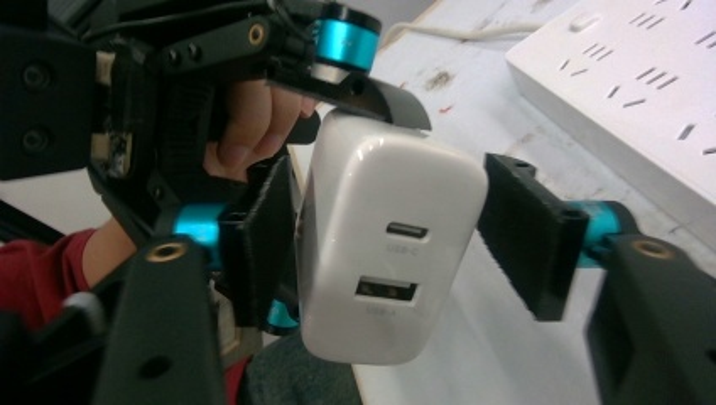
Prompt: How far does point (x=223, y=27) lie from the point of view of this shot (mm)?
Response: Looking through the camera, point (x=223, y=27) is about 104 millimeters away.

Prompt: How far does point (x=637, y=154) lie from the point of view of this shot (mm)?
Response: Looking through the camera, point (x=637, y=154) is about 146 millimeters away.

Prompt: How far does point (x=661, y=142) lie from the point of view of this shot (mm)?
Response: Looking through the camera, point (x=661, y=142) is about 141 millimeters away.

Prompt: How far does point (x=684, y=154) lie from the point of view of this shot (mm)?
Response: Looking through the camera, point (x=684, y=154) is about 133 millimeters away.

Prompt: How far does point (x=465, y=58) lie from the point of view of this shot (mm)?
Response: Looking through the camera, point (x=465, y=58) is about 344 millimeters away.

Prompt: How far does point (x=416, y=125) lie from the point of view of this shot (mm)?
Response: Looking through the camera, point (x=416, y=125) is about 90 millimeters away.

